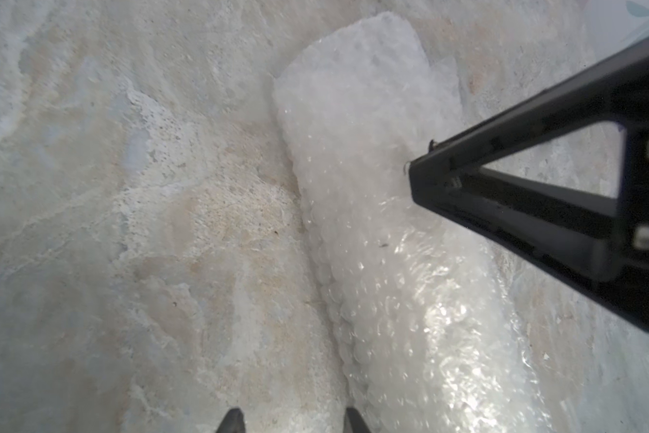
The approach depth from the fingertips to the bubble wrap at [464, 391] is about 0.028 meters.
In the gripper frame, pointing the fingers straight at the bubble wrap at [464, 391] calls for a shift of 0.068 meters to the right and 0.023 meters down.
